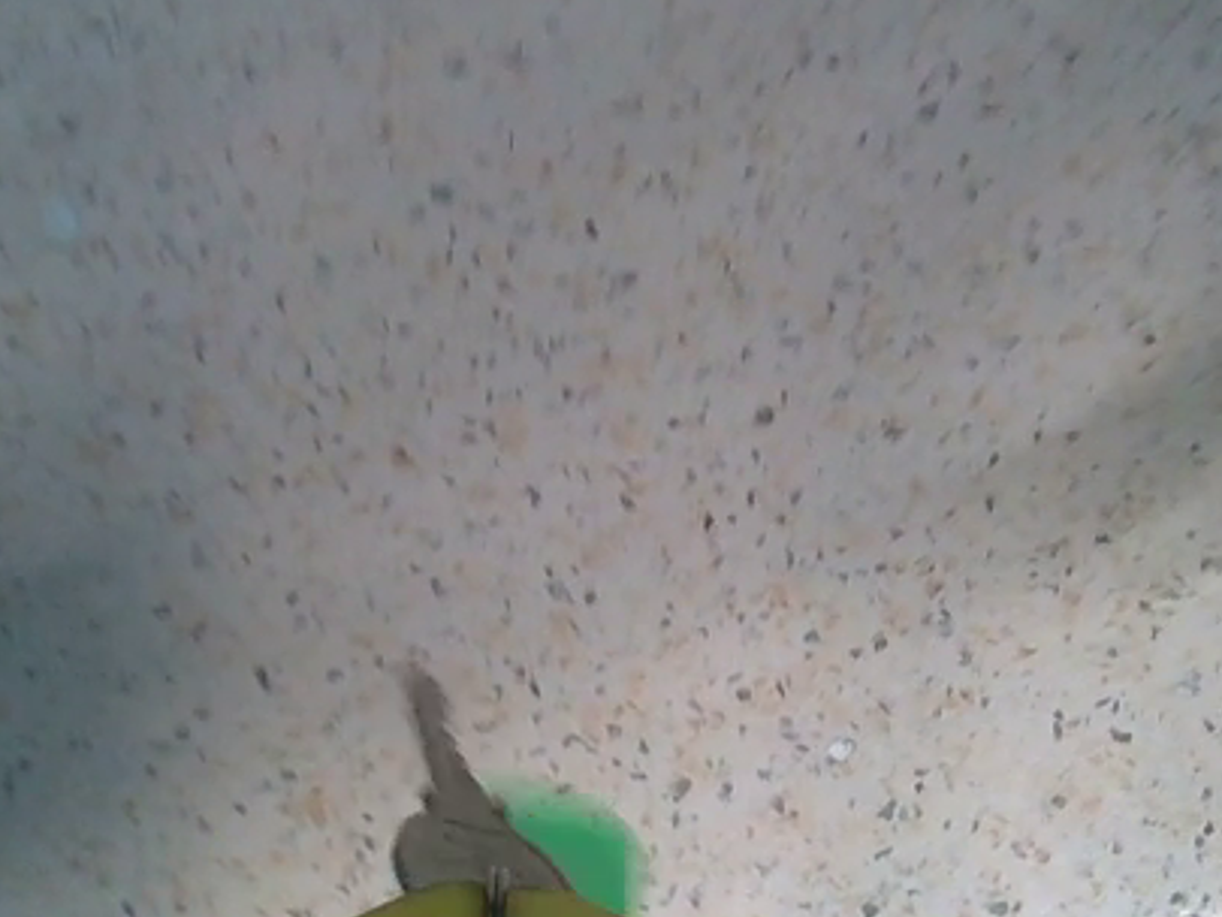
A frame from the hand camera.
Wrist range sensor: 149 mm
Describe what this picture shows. A yellow gripper at the bottom edge is by a grey, key-like object and something green, above a pale surface covered in dark and orange speckles.
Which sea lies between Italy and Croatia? The Adriatic Sea lies between Italy and Croatia.
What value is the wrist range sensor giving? 149 mm
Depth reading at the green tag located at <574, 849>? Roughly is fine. 21 cm
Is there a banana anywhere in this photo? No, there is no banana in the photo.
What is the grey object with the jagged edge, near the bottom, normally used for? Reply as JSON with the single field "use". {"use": "opening and closing locks"}
